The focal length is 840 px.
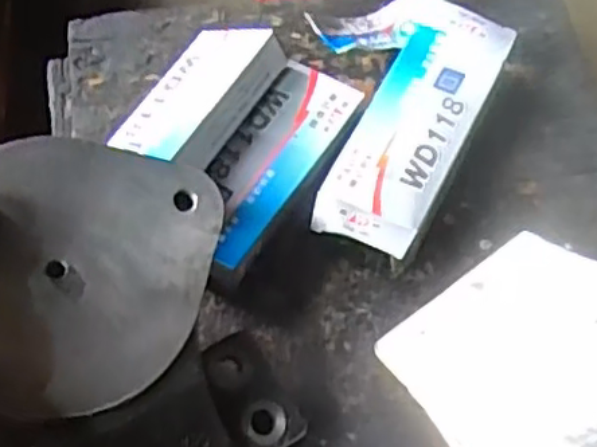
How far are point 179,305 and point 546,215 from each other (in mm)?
238

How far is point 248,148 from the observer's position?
491 millimetres

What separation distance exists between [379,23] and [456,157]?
0.128 meters

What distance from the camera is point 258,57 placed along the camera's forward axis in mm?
496

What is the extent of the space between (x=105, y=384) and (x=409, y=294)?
0.185 metres

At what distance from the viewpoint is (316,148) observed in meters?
0.496

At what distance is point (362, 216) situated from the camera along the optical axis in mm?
472

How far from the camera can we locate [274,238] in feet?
1.599

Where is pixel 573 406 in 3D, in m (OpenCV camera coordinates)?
(0.139, 0.093, 0.432)

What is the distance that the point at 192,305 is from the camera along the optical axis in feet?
1.296

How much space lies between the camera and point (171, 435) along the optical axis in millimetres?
387

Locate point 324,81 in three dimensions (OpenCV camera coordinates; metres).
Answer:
(0.015, -0.086, 0.514)

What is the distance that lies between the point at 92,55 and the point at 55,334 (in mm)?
241

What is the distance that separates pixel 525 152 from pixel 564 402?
0.170m

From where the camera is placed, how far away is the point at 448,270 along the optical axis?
48.4 centimetres

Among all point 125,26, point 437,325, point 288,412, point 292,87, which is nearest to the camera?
point 288,412

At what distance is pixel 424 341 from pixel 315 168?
119 millimetres

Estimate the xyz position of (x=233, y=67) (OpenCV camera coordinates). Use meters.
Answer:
(-0.038, -0.091, 0.494)

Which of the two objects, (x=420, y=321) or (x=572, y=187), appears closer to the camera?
(x=420, y=321)

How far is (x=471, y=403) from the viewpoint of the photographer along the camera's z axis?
436mm

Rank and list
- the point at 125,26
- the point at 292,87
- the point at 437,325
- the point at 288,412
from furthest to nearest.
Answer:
the point at 125,26, the point at 292,87, the point at 437,325, the point at 288,412

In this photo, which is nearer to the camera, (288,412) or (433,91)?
(288,412)

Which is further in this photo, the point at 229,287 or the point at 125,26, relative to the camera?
the point at 125,26
